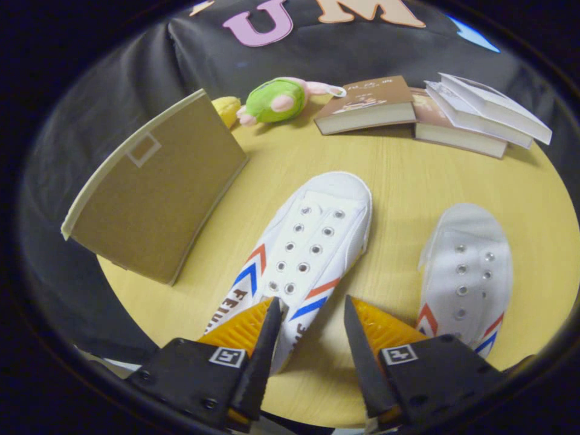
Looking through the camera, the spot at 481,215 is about 10.6 centimeters away.
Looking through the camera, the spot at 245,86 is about 70.7 centimeters away.
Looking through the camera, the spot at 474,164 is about 18.4 centimeters away.
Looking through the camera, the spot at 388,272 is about 16.4 centimeters away.
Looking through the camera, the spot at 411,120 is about 21.9 centimeters away.
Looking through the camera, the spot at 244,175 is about 32.7 centimeters away.
